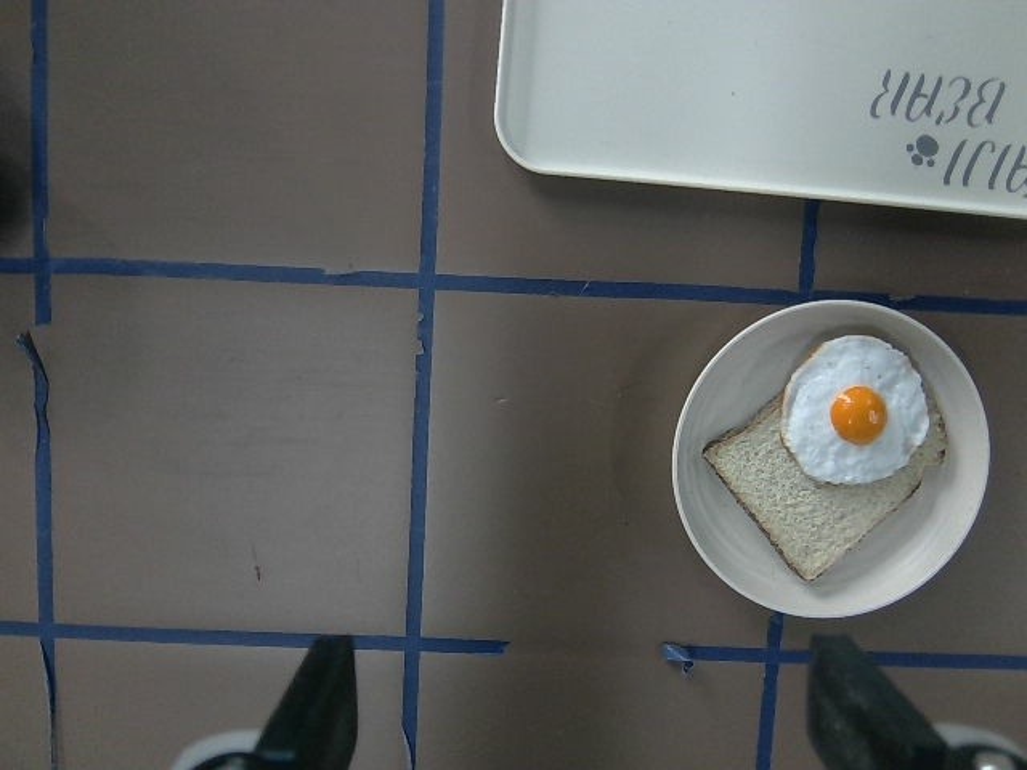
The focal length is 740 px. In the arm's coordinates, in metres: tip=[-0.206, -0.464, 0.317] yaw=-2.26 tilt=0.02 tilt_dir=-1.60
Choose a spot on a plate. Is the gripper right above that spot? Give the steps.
Plate: pixel (918, 538)
Going straight down, the gripper lands at: (529, 429)
Gap right in the picture ≈ 0.251 m
Gap up in the picture ≈ -0.072 m
Picture right, in the arm's axes = (cos(yaw), sin(yaw)) = (cos(-2.26), sin(-2.26)) = (-0.636, -0.772)
Picture up, in the arm's axes = (-sin(yaw), cos(yaw)) = (0.772, -0.636)
Move = gap right × picture right + gap up × picture up = 0.251 × (-0.636, -0.772) + (-0.072) × (0.772, -0.636) = (-0.215, -0.148) m
New position = tip + move = (-0.206, -0.464) + (-0.215, -0.148) = (-0.421, -0.612) m
Distance to move = √((-0.215)² + (-0.148)²) = 0.261 m
Lined up (within 0.02 m)? 0.261 ≥ 0.02, so no
